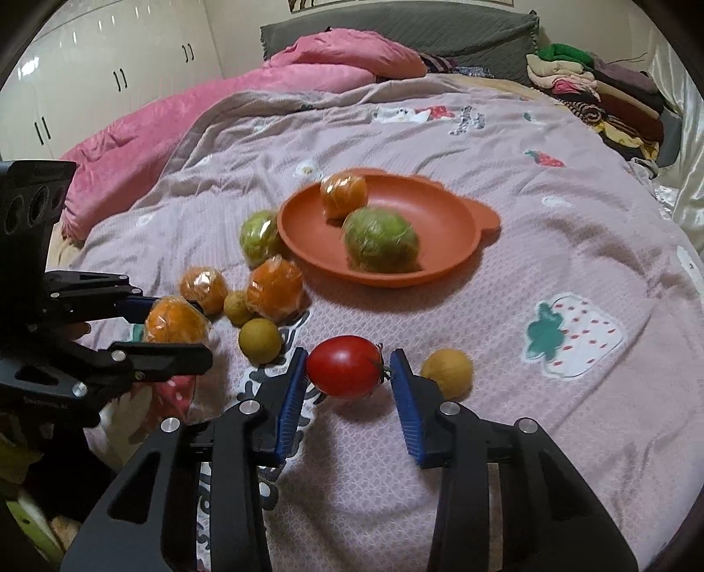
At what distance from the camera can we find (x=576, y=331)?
116 millimetres

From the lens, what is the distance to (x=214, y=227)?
0.248 meters

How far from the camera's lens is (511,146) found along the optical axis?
285 millimetres

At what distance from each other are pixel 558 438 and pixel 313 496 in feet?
0.392

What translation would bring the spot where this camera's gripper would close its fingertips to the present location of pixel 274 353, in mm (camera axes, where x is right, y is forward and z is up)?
(-43, 18, 0)

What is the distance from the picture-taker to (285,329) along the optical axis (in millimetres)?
162

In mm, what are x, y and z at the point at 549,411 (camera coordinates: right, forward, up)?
(100, 96, -60)

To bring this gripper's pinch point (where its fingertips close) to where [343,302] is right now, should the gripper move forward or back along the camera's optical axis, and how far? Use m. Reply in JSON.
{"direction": "forward", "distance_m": 0.036}

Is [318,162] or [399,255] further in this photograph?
[318,162]

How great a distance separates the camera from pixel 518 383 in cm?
11.2

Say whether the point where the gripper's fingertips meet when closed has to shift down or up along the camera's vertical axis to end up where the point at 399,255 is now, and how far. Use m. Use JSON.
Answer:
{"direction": "up", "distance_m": 0.056}

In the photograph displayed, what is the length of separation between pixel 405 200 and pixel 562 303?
152 millimetres

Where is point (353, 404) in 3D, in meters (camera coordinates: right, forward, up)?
(0.002, 0.126, -0.057)

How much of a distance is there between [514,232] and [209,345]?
218 millimetres

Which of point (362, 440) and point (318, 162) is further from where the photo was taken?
point (318, 162)

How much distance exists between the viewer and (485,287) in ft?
0.483

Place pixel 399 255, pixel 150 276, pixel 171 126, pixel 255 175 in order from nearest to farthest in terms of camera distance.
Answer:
pixel 399 255 → pixel 150 276 → pixel 255 175 → pixel 171 126

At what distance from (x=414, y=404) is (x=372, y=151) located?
29.5cm

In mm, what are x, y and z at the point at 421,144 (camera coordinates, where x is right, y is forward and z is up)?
(93, 298, 184)

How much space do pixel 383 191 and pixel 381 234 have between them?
100 mm

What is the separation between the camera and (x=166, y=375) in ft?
0.325

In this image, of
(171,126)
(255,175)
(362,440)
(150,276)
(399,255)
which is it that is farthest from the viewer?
(171,126)

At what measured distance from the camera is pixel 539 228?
16.9 cm

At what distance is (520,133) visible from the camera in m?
0.325

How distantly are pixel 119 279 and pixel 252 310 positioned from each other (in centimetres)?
10.6

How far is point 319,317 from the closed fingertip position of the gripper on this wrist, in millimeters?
43
